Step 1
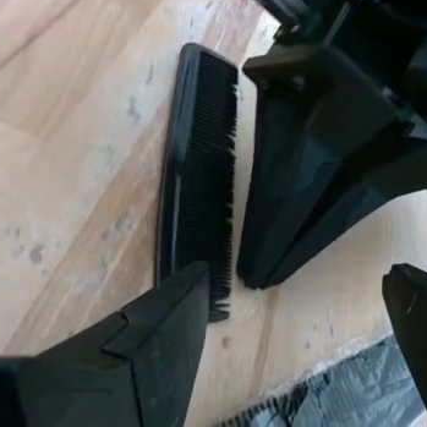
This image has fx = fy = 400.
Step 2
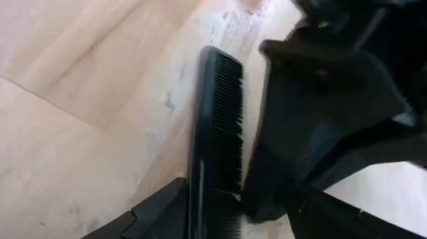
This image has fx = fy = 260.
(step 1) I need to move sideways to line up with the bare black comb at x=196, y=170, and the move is 3 centimetres to the left.
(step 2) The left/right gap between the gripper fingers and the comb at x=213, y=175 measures 1 centimetre to the left.
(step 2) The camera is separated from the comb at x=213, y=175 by 11 centimetres.
